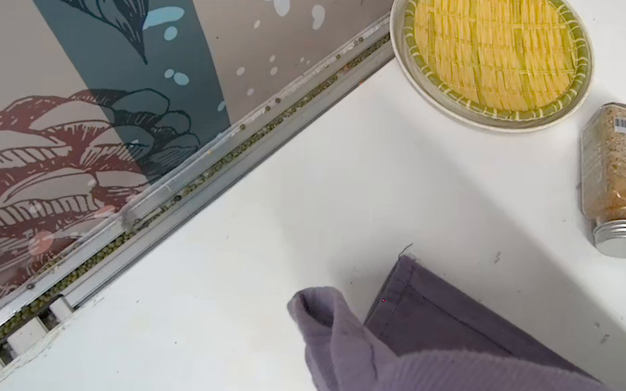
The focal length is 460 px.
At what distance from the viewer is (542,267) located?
1.130 feet

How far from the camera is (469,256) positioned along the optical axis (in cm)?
35.0

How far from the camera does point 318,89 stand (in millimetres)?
477

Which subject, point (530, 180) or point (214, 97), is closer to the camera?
point (530, 180)

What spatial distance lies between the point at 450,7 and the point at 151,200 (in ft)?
1.06

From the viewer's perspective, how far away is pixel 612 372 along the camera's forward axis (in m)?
0.31

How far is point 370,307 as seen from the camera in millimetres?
336

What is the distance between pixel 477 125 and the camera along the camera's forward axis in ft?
1.21

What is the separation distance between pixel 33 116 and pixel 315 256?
19.5 centimetres

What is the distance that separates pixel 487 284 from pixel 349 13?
0.29 m

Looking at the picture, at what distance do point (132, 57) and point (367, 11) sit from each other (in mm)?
259

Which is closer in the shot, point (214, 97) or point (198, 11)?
point (198, 11)

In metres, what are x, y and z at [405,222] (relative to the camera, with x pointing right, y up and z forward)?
(0.077, -0.020, 0.362)

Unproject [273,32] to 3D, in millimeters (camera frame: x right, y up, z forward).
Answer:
(-30, 133, 410)

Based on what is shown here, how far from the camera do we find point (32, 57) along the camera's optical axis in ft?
0.93

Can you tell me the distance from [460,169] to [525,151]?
65 millimetres

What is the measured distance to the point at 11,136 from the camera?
0.31m

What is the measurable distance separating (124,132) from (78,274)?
0.12 meters

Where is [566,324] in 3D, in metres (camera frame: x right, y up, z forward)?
(0.196, -0.093, 0.326)

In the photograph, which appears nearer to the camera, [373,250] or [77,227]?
[373,250]

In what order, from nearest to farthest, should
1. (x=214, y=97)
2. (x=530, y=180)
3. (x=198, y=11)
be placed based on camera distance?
1. (x=198, y=11)
2. (x=530, y=180)
3. (x=214, y=97)

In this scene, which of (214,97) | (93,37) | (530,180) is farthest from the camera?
(214,97)

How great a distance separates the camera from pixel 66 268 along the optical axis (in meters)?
0.41
